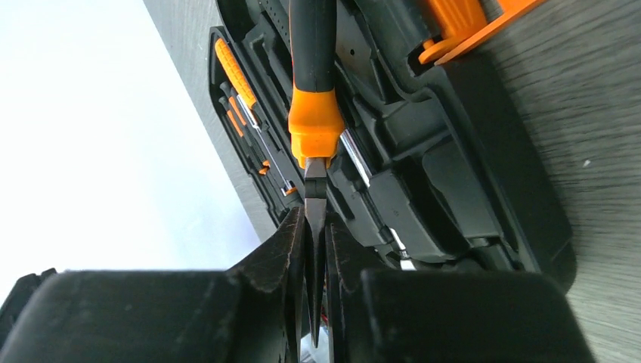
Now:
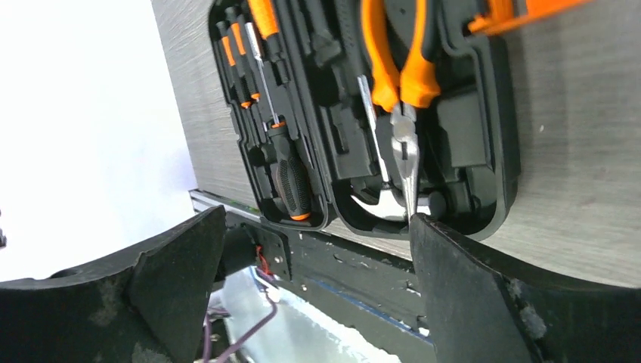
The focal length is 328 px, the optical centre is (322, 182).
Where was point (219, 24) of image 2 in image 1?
[221, 100]
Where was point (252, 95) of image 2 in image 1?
[263, 162]
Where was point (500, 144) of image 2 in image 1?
[511, 214]
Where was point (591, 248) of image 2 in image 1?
out of view
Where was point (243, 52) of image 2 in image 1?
[244, 123]
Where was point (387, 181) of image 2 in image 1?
[403, 250]
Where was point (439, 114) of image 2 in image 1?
[427, 173]
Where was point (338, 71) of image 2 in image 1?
hidden
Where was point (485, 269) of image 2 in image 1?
on the gripper
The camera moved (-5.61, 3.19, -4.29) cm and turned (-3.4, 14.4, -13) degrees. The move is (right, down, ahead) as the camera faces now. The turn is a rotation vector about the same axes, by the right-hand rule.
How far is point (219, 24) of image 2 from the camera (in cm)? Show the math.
Same point in image 1: (221, 100)
Lens distortion: small
Without the rotation = (221, 100) rotated by (3.4, -14.4, 13) degrees = (146, 35)
Shift in x = 146 - 219 = -73 px
Pixels from centre = 146 - 322 = -176 px
Depth = (focal length · move right - pixels from centre · move ahead) / shift = (328 · (-5.61) - (-176) · (-4.29)) / (-73) = (-1840.08 - 755.04) / (-73) = -2595.12 / (-73) = 35.5 cm
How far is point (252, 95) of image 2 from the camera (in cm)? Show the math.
Same point in image 1: (263, 162)
Lens distortion: small
Without the rotation = (263, 162) rotated by (3.4, -14.4, 13) degrees = (181, 116)
Shift in x = 181 - 252 = -71 px
Pixels from centre = 181 - 322 = -141 px
Depth = (focal length · move right - pixels from centre · move ahead) / shift = (328 · (-5.61) - (-141) · (-4.29)) / (-71) = (-1840.08 - 604.89) / (-71) = -2444.97 / (-71) = 34.4 cm
